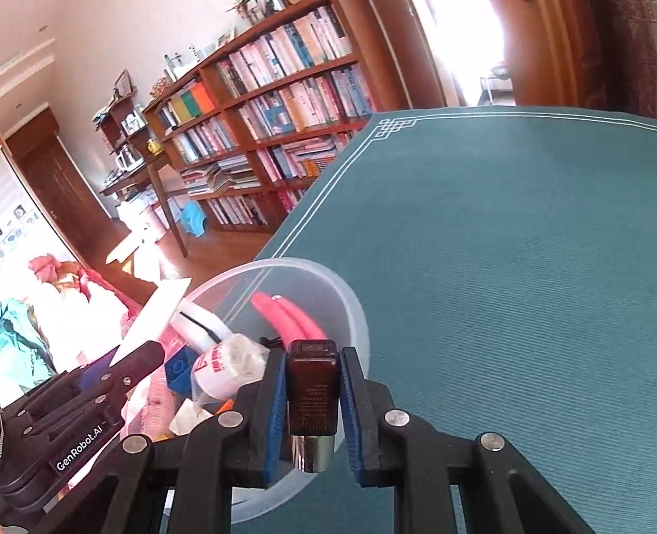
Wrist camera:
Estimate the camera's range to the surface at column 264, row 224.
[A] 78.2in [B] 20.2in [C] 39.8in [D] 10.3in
[A]
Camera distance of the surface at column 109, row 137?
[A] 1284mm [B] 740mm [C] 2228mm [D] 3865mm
[C]
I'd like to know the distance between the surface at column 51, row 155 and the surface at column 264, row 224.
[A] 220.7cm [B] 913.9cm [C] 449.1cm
[C]
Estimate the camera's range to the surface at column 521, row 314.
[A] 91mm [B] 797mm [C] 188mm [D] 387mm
[C]
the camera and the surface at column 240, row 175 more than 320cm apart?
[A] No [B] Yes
[A]
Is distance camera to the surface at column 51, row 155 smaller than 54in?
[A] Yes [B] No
[B]
